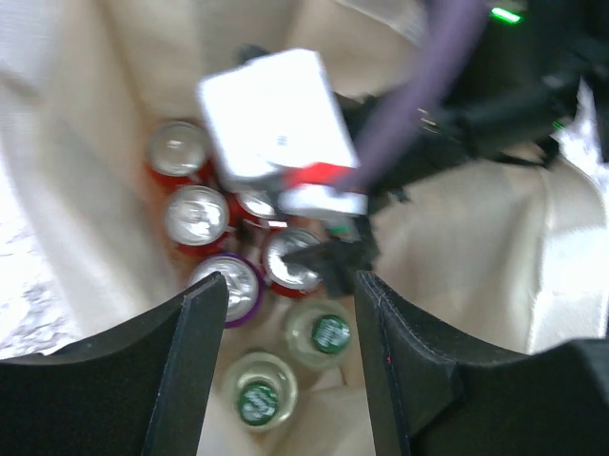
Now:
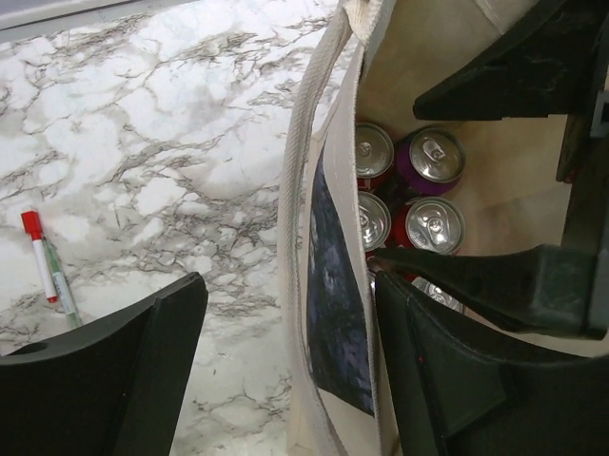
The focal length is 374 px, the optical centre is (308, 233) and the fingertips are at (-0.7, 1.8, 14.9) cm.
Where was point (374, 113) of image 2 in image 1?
[171, 112]
